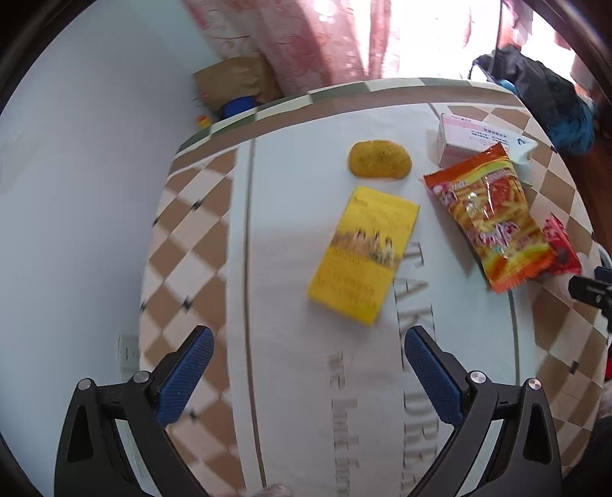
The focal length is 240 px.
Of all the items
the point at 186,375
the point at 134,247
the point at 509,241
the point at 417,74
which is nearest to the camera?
the point at 186,375

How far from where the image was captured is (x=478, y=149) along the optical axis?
13.4 cm

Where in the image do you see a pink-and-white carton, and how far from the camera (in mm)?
(474, 139), 137 mm

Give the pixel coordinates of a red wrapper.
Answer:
[560,249]

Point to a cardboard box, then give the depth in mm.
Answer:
[237,82], 682 mm

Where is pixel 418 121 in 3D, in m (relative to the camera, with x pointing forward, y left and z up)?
(0.195, -0.116, 0.145)

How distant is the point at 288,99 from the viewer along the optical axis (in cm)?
26.3

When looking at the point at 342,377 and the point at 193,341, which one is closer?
the point at 193,341

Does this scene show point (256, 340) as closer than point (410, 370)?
No

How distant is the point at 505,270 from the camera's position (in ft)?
0.406

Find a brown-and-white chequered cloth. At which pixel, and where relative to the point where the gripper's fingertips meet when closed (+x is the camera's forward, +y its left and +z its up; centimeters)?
(190, 245), offset (9.7, 12.4, 5.0)

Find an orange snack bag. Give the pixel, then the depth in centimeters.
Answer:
[490,214], 13.2 centimeters

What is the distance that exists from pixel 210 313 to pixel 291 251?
92mm

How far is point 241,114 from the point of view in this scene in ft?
0.924

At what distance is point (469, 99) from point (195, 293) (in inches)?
15.19

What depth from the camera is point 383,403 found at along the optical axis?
13.5 centimetres

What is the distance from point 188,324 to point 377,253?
0.180 metres

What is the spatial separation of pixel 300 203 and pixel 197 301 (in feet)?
0.434

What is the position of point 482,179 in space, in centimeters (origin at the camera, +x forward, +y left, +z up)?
(13.4, -13.3, 6.1)

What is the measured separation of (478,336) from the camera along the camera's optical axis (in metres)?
0.129

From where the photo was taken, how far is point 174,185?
0.275m

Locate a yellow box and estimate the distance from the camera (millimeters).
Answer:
(364, 255), 159 millimeters

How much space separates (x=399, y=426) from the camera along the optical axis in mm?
126
